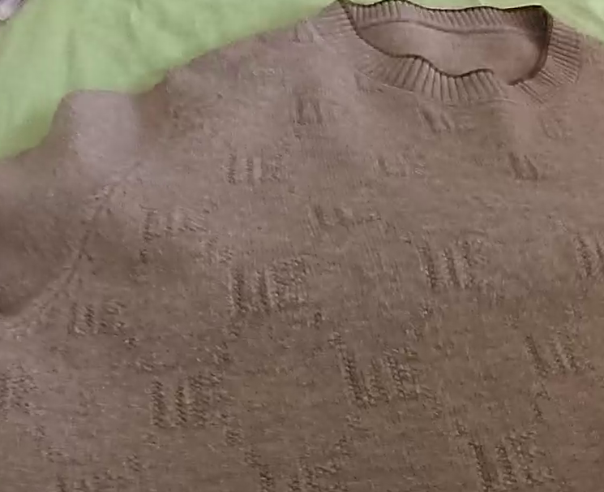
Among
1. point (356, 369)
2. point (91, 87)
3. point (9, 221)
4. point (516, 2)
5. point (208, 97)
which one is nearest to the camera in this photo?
point (356, 369)

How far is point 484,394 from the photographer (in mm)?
152

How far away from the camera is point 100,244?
0.629 ft

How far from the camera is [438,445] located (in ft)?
0.465

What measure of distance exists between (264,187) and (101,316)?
0.085 metres

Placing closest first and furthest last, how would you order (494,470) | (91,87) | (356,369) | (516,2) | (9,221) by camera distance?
(494,470), (356,369), (9,221), (91,87), (516,2)

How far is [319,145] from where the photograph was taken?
0.233 metres

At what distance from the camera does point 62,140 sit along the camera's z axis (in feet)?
0.748

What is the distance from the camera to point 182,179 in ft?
0.702

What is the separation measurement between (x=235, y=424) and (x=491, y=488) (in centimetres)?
8.3

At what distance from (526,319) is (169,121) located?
0.191 m

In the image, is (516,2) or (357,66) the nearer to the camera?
(357,66)

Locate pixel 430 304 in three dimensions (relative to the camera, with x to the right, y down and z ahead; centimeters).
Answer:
(4.5, 1.9, 17.3)

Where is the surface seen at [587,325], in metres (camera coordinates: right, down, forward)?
(0.108, 0.025, 0.166)

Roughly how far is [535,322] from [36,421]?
0.180 meters

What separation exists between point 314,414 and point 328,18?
245 mm

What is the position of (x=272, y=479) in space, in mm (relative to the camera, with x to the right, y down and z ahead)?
(-9, 68, 137)

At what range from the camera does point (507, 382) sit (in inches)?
6.07

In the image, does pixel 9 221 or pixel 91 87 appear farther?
pixel 91 87

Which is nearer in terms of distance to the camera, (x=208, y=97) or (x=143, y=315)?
(x=143, y=315)

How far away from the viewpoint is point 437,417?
0.148m

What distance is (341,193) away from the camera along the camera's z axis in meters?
0.210

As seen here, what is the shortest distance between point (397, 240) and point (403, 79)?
12.4 cm
